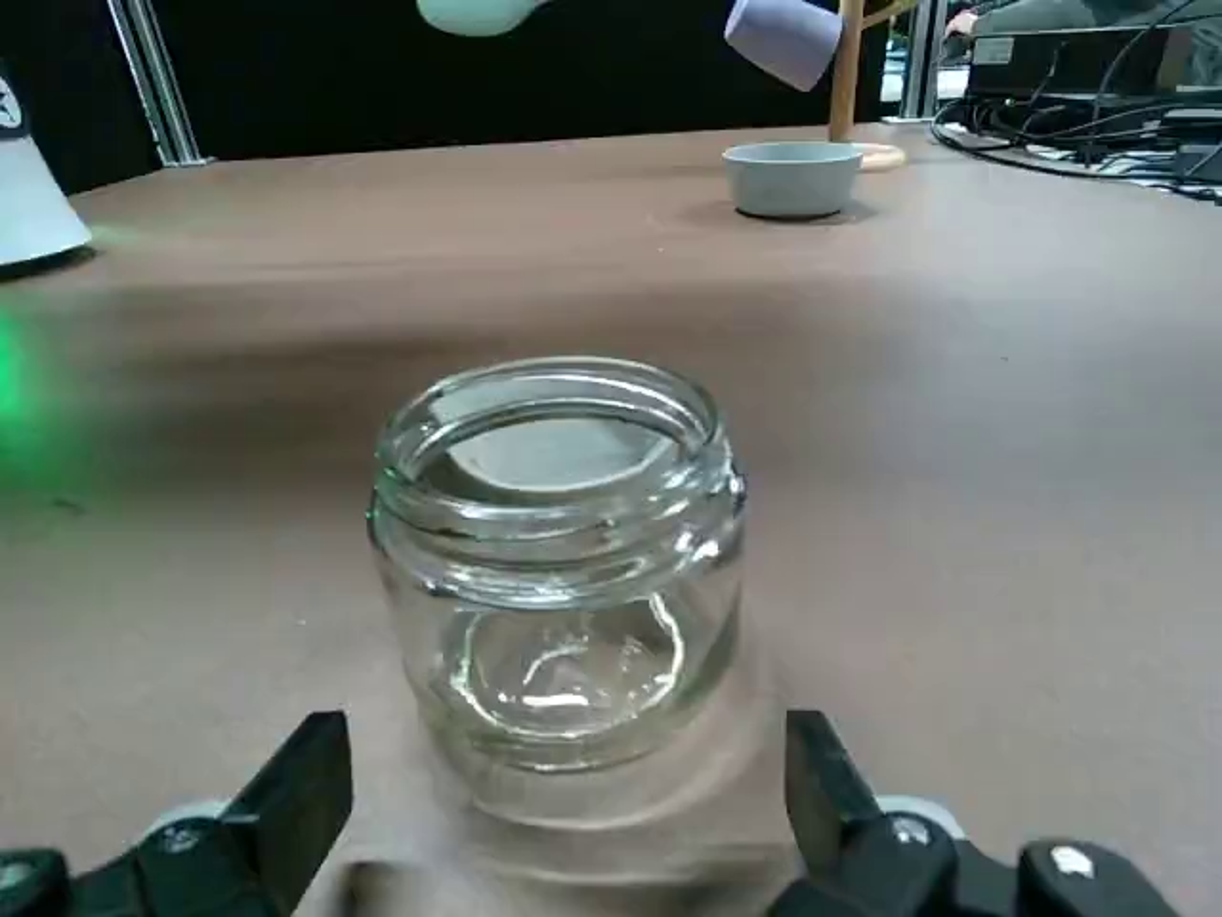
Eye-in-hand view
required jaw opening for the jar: 10.2 centimetres.
